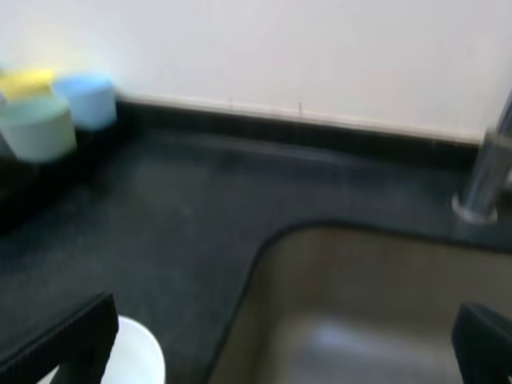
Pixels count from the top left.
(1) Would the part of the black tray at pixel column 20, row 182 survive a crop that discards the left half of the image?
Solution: no
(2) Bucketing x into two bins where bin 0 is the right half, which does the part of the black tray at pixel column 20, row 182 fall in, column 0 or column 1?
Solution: column 1
